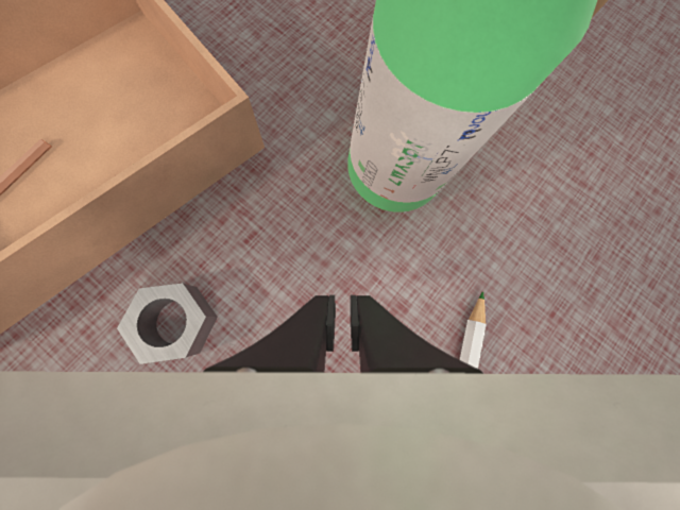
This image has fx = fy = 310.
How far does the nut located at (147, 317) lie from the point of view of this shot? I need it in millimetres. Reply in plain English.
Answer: The distance from the camera to the nut located at (147, 317) is 143 millimetres.
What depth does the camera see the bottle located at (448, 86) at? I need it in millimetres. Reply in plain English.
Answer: The bottle located at (448, 86) sits 81 millimetres from the camera.
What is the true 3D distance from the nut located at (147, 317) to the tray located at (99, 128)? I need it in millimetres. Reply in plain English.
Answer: The actual distance between the nut located at (147, 317) and the tray located at (99, 128) is close to 106 millimetres.
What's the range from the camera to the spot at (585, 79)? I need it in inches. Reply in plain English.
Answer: The z-distance from the camera to the spot at (585, 79) is 7.7 inches.
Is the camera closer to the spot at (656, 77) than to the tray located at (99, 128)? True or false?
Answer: False.
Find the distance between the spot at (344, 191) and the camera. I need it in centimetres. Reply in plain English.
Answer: The range from the camera to the spot at (344, 191) is 17.2 centimetres.
